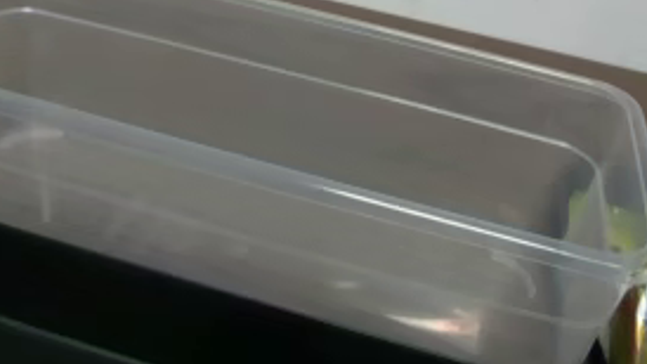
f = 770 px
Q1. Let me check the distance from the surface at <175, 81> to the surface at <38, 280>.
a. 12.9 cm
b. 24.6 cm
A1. a

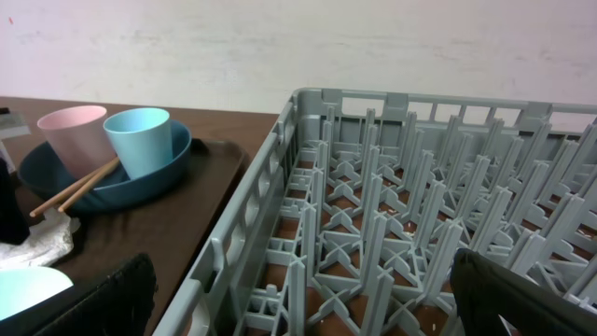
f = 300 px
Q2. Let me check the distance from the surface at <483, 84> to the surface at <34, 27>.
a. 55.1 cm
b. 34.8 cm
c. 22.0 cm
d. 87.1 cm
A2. d

